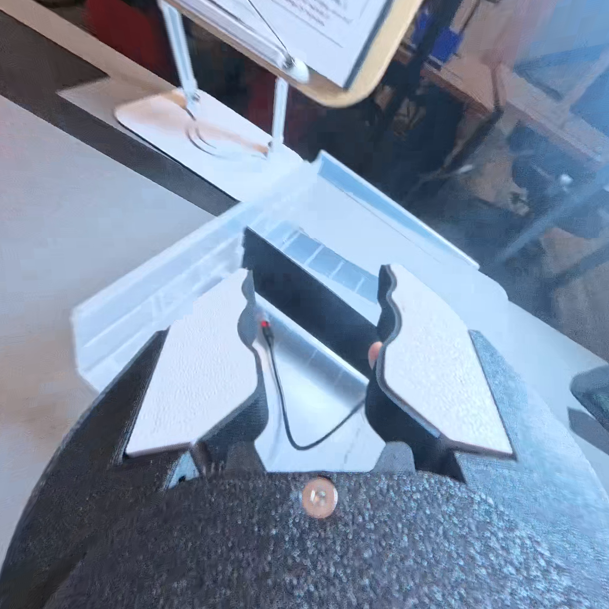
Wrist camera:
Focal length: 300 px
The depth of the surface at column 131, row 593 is 4 cm.
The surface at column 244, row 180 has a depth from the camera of 40 cm.
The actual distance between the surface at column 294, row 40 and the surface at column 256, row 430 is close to 34 cm.
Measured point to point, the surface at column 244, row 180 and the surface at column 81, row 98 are 22 cm apart.
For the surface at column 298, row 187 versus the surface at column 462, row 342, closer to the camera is the surface at column 462, row 342.
